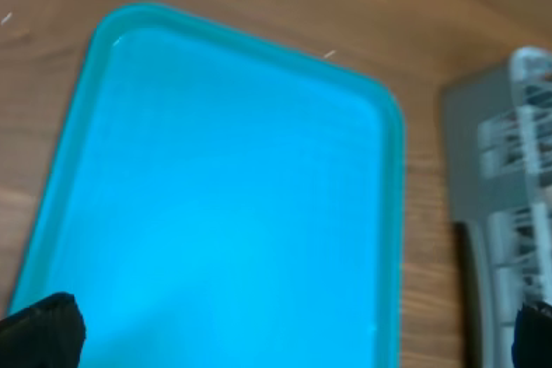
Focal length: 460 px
The lateral move that lines the hand up with the teal tray near (216, 239) is 6.8 cm left.
The along-axis distance from the fingertips to the teal tray near (216, 239) works out to 23.2 cm.
